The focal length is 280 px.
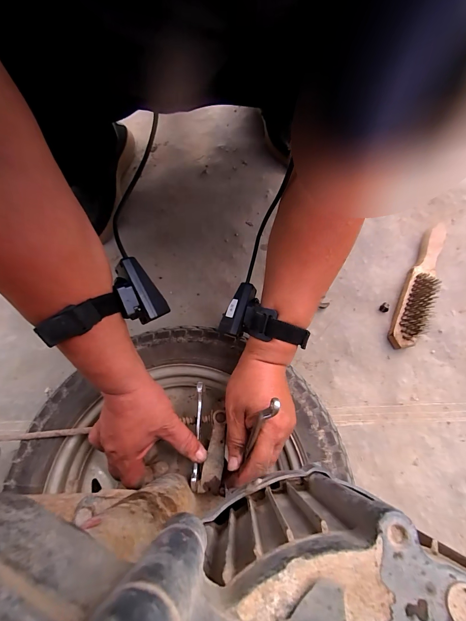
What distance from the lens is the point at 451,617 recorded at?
0.238ft

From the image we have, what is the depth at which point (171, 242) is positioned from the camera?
1.751ft

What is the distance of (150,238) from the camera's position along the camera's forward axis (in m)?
0.529

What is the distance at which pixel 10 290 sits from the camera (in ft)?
0.725

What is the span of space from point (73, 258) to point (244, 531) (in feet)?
0.737

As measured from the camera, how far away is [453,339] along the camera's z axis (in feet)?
1.550

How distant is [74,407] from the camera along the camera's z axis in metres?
0.379

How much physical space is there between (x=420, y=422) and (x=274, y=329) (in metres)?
0.311

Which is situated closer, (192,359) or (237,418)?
(237,418)

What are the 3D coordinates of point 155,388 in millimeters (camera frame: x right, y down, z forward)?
(-85, 85, 310)

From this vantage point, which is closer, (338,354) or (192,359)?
(192,359)

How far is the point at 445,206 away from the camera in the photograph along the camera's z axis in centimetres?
55.6

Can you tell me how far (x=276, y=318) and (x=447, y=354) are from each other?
35.0cm

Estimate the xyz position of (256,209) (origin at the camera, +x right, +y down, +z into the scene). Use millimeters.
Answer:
(48, -199, 558)

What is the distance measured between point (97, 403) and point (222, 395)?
17.2cm

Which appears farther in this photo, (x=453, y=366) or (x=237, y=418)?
(x=453, y=366)

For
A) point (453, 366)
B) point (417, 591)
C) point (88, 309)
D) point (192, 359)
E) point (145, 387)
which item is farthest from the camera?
point (453, 366)

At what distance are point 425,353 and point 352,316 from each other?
0.131 m

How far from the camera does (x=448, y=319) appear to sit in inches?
19.00

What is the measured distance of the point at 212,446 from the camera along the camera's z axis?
0.334m

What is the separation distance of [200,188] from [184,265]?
0.560 feet

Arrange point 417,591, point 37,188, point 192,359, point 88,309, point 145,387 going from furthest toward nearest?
point 192,359 → point 145,387 → point 88,309 → point 37,188 → point 417,591

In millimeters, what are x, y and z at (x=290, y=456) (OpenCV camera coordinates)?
(73, 185, 360)
